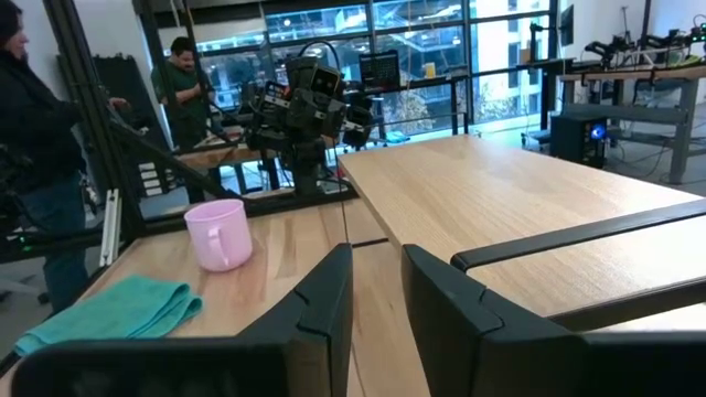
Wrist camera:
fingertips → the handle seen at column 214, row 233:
44.2cm.
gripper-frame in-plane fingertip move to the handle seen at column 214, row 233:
20.2cm left, then 16.7cm down.
